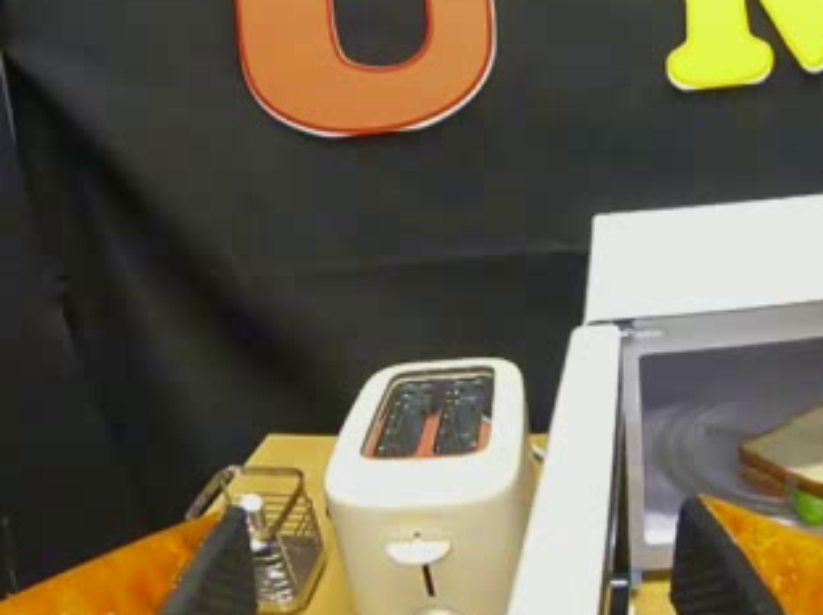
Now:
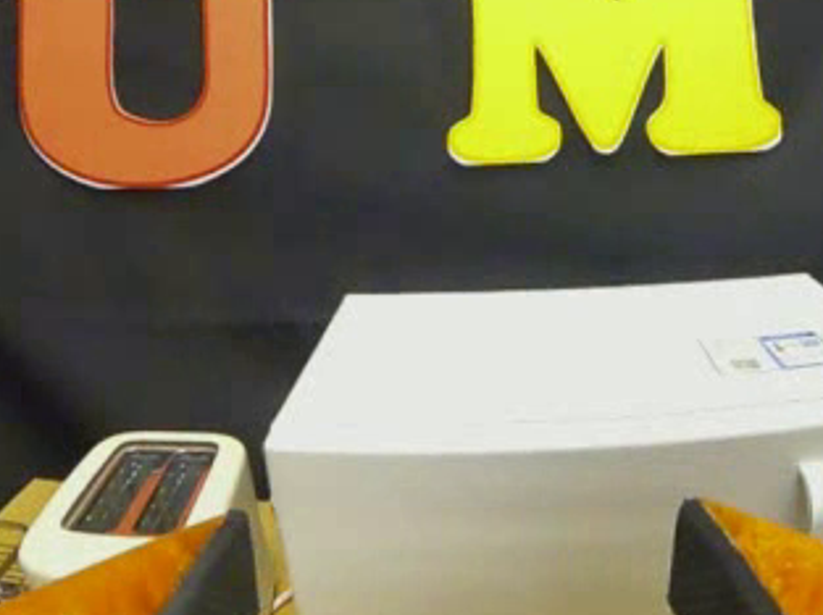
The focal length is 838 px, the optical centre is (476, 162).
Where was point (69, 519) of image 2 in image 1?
[366, 448]
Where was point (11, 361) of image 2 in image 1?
[244, 315]
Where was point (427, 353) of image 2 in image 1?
[708, 253]
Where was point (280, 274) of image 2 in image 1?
[511, 208]
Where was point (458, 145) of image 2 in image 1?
[678, 72]
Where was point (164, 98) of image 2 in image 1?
[388, 44]
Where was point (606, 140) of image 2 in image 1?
[814, 60]
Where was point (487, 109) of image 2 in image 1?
[702, 35]
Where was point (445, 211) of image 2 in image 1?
[668, 137]
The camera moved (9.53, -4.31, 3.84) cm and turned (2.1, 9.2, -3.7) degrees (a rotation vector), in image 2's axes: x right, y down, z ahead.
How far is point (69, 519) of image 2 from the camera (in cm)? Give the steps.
In image 1: (366, 448)
Lens distortion: too large to triangulate
Depth ≈ 43.8 cm
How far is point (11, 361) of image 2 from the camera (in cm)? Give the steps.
In image 1: (244, 315)
Lens distortion: too large to triangulate
Depth ≈ 76.7 cm
